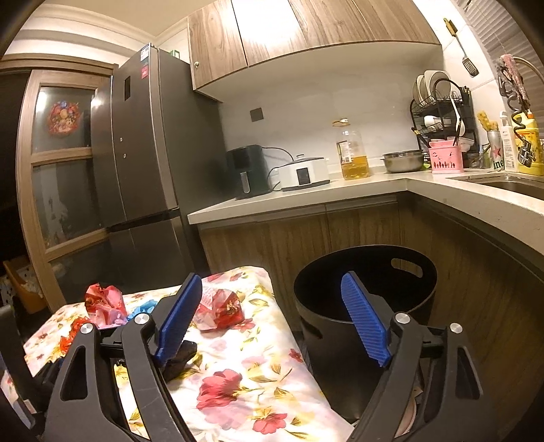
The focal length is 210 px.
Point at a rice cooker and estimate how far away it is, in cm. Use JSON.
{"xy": [303, 172], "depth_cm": 101.1}
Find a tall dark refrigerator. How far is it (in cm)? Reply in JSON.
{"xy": [159, 163], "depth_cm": 81.9}
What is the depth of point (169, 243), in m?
0.902
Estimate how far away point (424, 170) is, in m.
0.902
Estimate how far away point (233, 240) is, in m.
0.950
